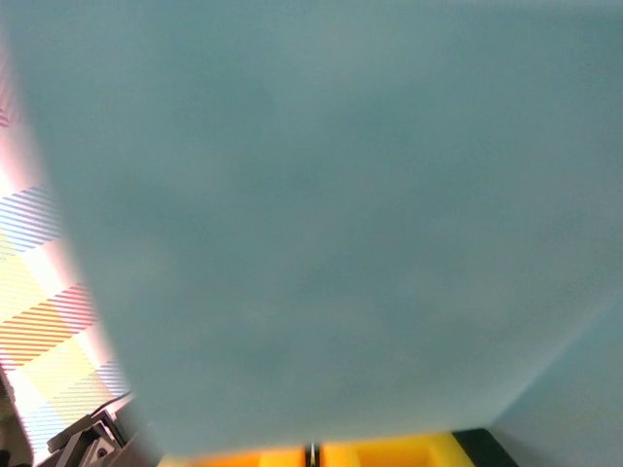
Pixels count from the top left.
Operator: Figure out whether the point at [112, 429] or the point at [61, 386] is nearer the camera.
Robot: point at [112, 429]
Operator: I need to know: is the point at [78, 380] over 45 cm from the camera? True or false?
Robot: True.
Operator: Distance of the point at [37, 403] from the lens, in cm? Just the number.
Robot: 63.6
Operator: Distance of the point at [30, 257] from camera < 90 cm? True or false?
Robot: True.
